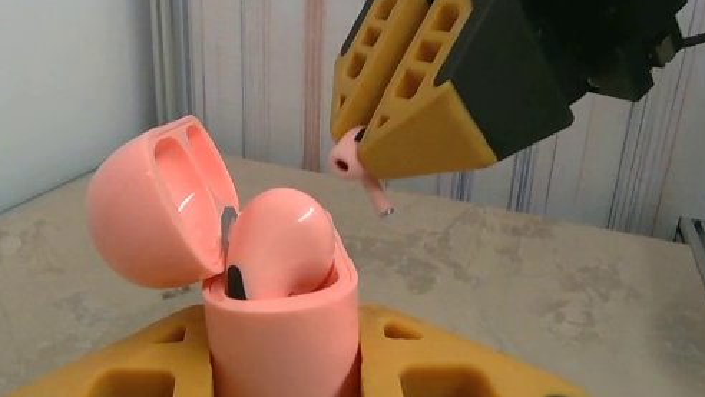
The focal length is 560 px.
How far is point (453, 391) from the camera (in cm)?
6.9
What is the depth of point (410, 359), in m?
0.07
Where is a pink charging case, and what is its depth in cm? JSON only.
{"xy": [284, 354], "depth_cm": 6.8}
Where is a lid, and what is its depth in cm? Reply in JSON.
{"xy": [161, 194], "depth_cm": 7.3}
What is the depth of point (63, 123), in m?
0.83
